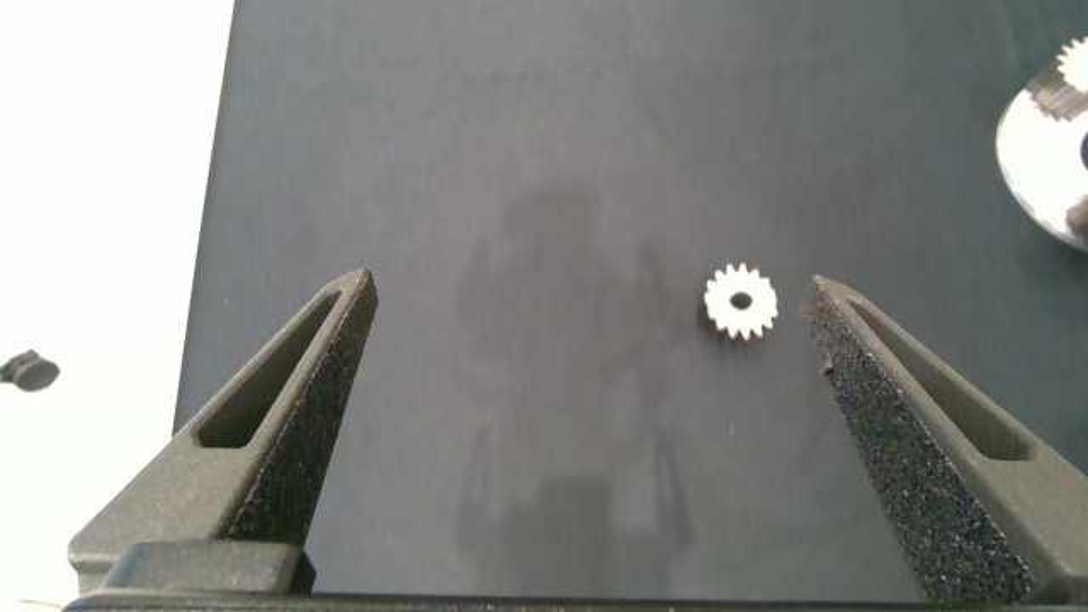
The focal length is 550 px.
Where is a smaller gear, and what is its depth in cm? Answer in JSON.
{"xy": [742, 300], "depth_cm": 33.6}
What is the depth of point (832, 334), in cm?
11.2
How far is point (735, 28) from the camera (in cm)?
40.4
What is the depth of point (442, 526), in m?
0.326
